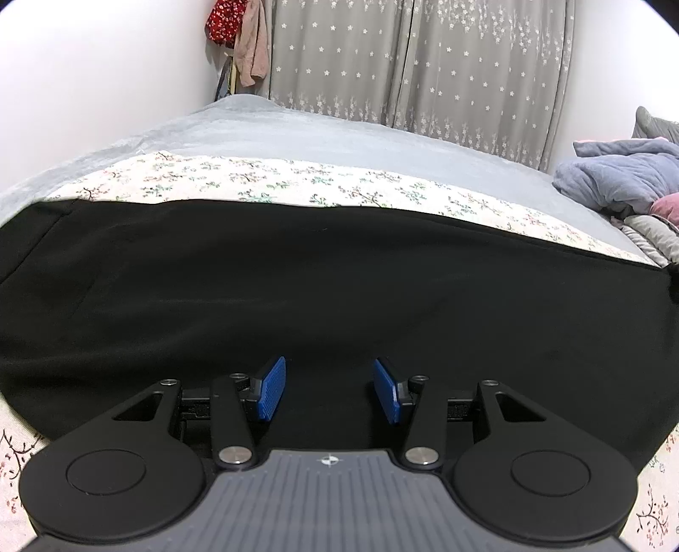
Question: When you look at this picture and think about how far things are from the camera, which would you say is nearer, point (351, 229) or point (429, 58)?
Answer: In the depth comparison of point (351, 229) and point (429, 58), the closer one is point (351, 229).

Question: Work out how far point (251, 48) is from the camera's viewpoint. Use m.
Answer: Point (251, 48) has a depth from the camera of 1.50 metres.

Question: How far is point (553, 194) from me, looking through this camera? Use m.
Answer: From the look of it, point (553, 194) is 0.67 metres from the camera.

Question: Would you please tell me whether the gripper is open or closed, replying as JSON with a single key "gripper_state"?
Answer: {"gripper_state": "open"}

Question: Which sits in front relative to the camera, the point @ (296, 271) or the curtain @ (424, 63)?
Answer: In the comparison between the point @ (296, 271) and the curtain @ (424, 63), the closer to the camera is the point @ (296, 271).

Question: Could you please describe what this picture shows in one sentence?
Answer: A gripper with blue-tipped fingers faces a large piece of black fabric spread over floral-patterned bedding, with grey star-patterned curtains and a pile of folded or bunched bedding in the background.

